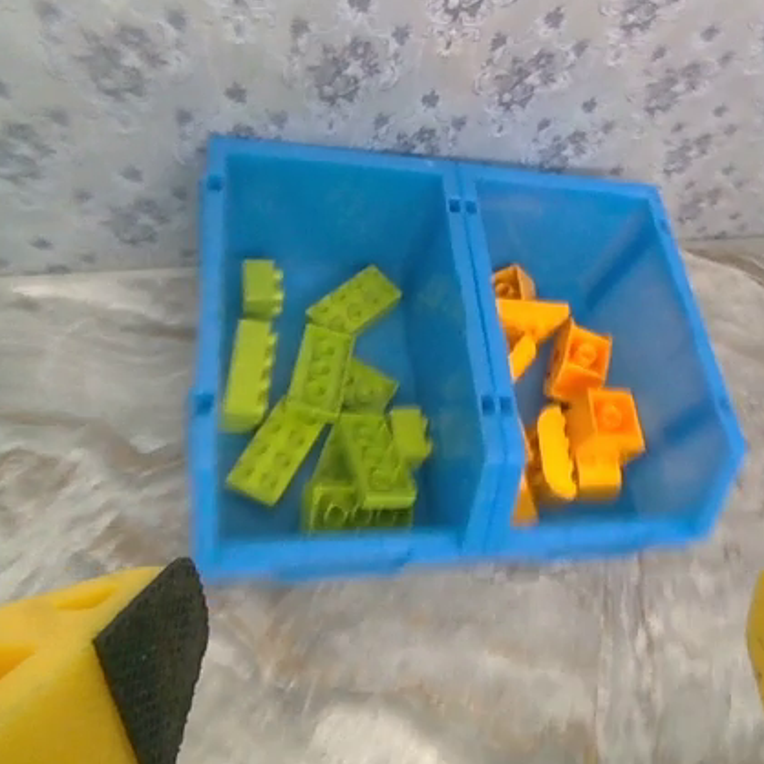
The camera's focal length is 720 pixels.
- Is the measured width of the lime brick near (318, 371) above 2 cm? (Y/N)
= Y
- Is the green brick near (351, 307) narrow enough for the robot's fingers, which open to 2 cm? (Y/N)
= N
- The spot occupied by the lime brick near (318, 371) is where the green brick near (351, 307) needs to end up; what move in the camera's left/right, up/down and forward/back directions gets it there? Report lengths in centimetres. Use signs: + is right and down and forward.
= [-1.5, 4.2, -3.7]
